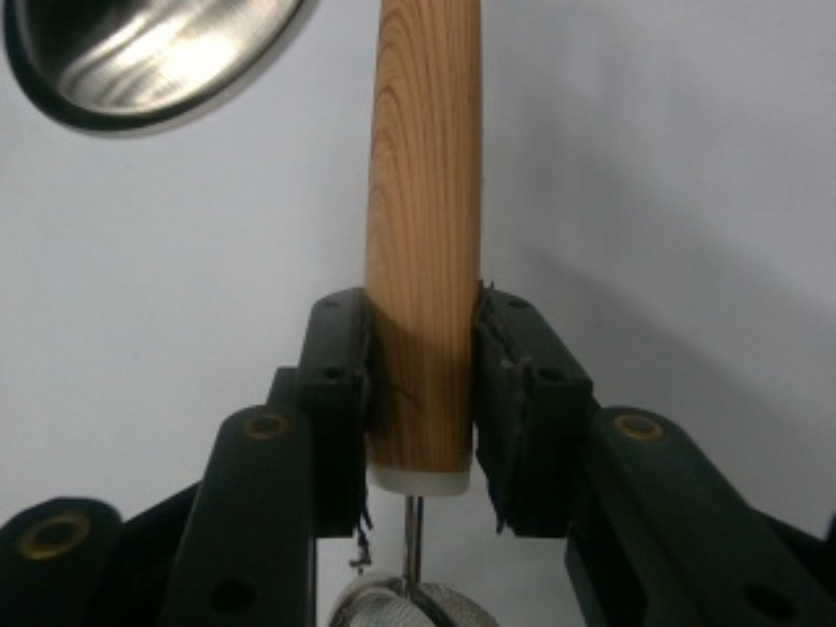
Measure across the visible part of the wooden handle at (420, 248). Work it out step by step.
Real size ≈ 1.9 cm
Endpoints: (367, 248), (479, 248)
Size in the image = 479 − 367 = 112 px
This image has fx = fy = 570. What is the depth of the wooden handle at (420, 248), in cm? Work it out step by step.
Depth = focal length × real size / size in the image = 570 × 1.9 / 112 = 9.7 cm
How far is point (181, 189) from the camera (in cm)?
18.8
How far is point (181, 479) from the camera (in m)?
0.17
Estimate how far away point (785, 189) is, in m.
0.13
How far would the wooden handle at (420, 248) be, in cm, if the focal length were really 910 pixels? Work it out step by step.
Depth = focal length × real size / size in the image = 910 × 1.9 / 112 = 15.4 cm
